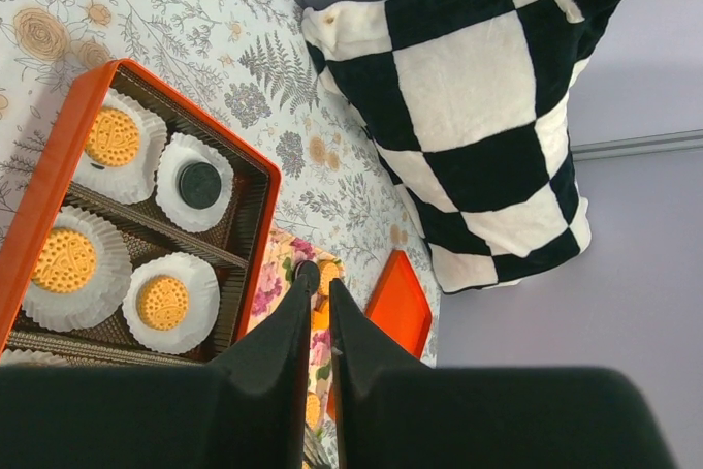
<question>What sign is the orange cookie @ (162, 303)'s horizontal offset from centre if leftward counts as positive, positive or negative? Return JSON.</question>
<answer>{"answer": "positive"}</answer>
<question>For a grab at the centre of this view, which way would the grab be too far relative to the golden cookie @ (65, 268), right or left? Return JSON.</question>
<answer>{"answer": "right"}</answer>
